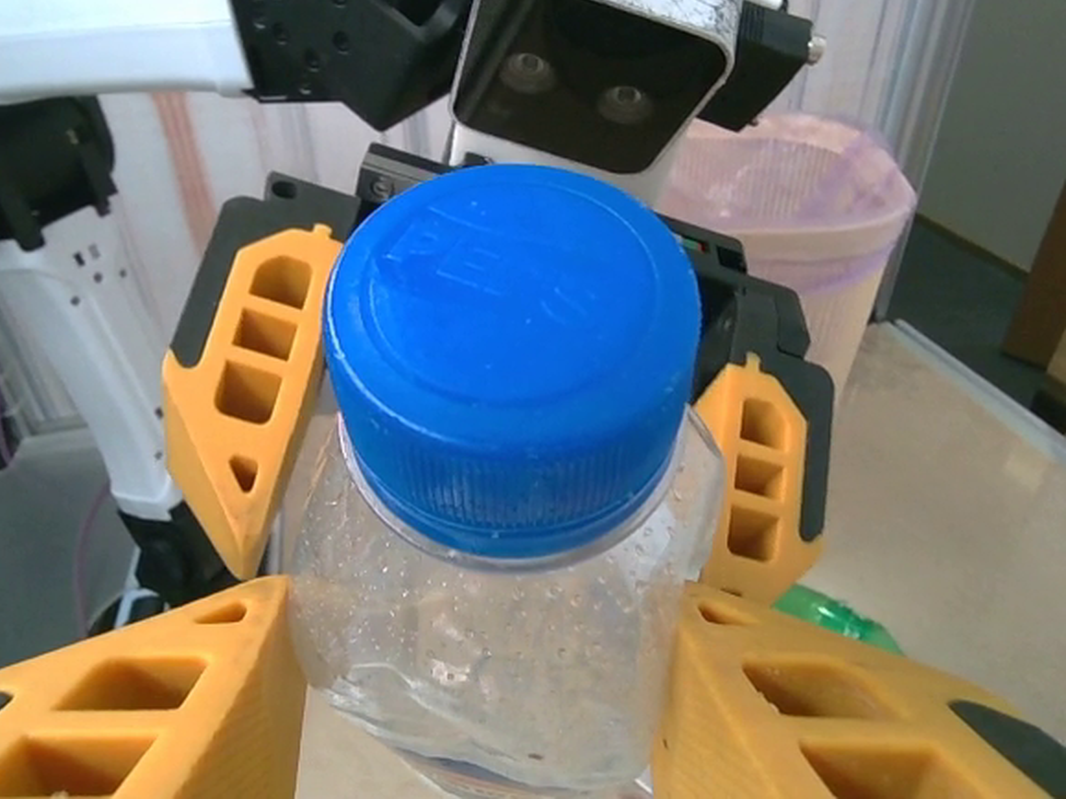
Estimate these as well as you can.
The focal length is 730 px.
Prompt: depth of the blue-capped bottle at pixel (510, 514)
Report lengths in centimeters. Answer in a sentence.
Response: The camera is separated from the blue-capped bottle at pixel (510, 514) by 6.0cm.

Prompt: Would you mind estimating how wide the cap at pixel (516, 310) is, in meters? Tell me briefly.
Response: The cap at pixel (516, 310) measures 0.031m across.

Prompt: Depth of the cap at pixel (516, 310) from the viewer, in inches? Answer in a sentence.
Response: The z-distance from the camera to the cap at pixel (516, 310) is 2.4in.

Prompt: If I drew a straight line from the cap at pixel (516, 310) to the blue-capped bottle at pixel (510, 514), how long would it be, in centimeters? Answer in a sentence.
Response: The vector from the cap at pixel (516, 310) to the blue-capped bottle at pixel (510, 514) has a length of 1.7cm.

